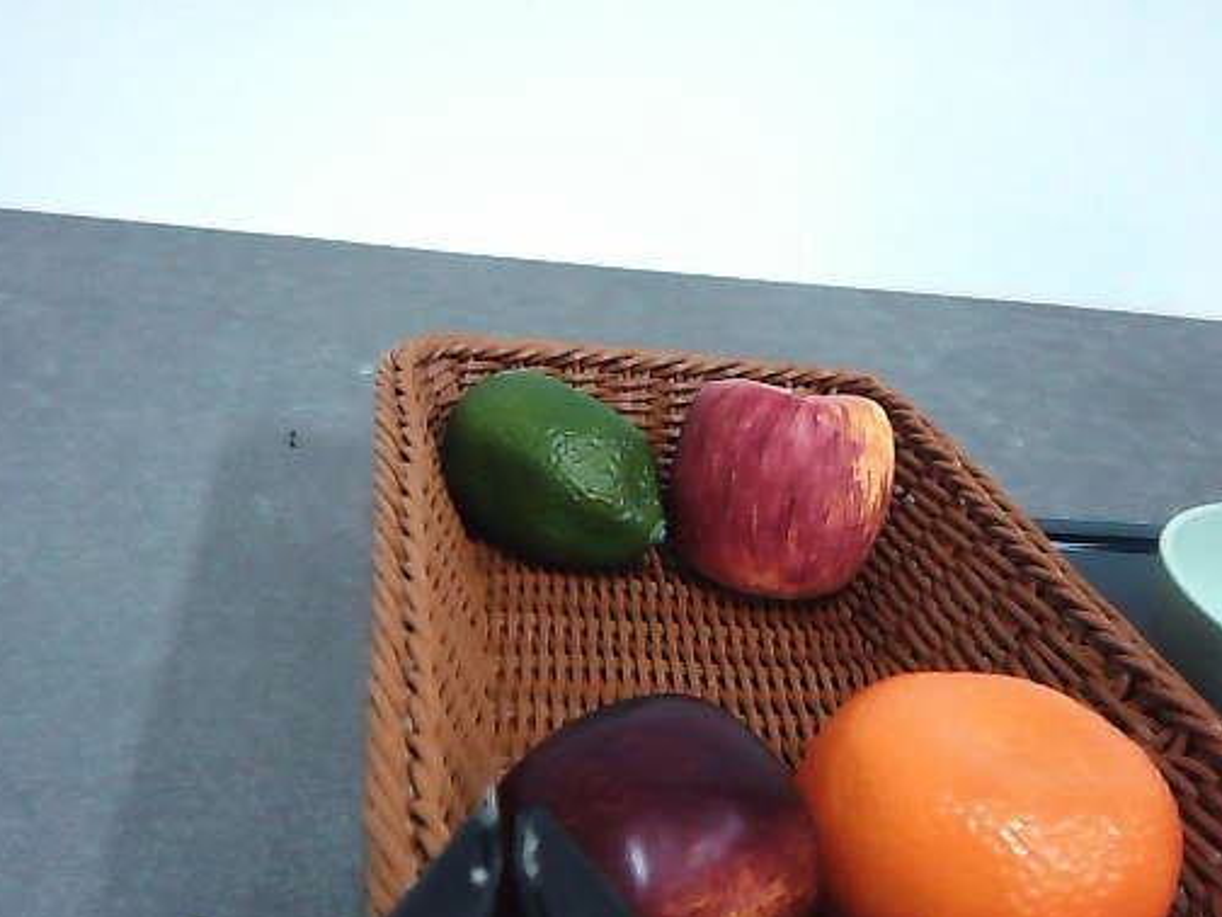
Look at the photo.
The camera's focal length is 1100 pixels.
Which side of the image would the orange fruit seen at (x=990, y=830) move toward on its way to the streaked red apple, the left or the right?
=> Left
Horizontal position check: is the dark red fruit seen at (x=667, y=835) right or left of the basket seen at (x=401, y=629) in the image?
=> Right
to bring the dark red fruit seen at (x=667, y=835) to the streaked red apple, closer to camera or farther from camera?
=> Farther
